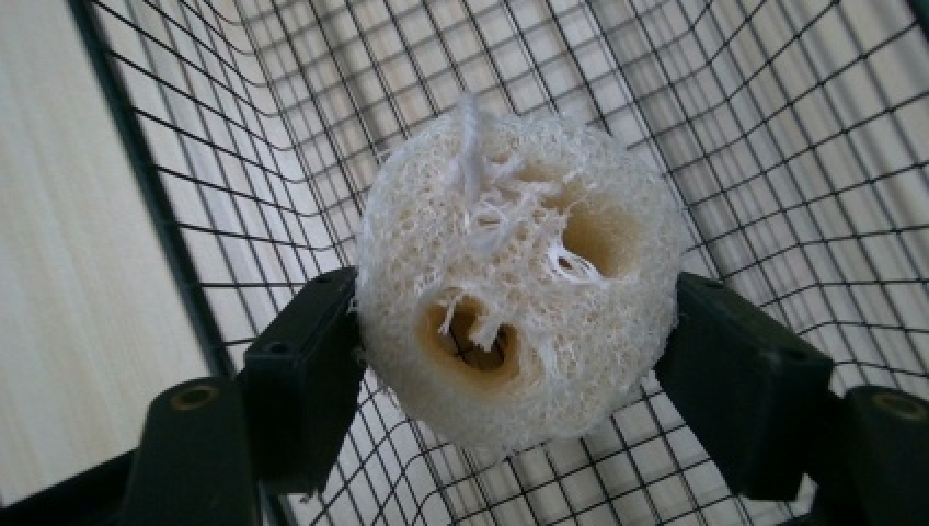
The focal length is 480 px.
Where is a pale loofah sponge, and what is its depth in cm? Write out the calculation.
Location: (520, 235)
Opposite edges: (479, 443), (554, 116)
Apparent size = sqrt((554 - 479)^2 + (443 - 116)^2) = 335 px
Physical size: about 5.0 cm
Depth = focal length * physical size / apparent size = 480 * 5.0 / 335 = 7.2 cm
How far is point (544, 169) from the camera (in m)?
0.068
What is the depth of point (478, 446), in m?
0.074
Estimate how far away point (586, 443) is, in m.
0.161
